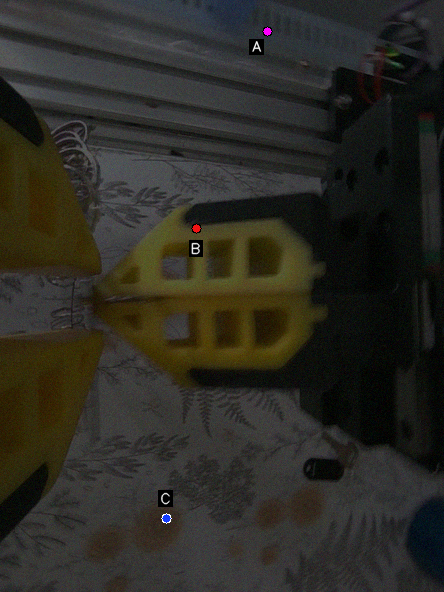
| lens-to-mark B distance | 9.8 centimetres |
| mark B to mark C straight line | 29.1 centimetres |
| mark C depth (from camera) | 30.2 centimetres |
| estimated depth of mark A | 32.7 centimetres |
